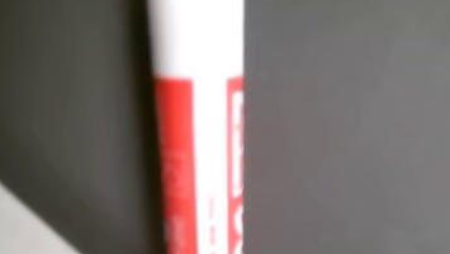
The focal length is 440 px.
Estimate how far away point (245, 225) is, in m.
0.104
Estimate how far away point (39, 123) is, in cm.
9.3
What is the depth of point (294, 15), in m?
0.090
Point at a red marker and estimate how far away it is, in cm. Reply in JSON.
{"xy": [195, 5], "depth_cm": 7.2}
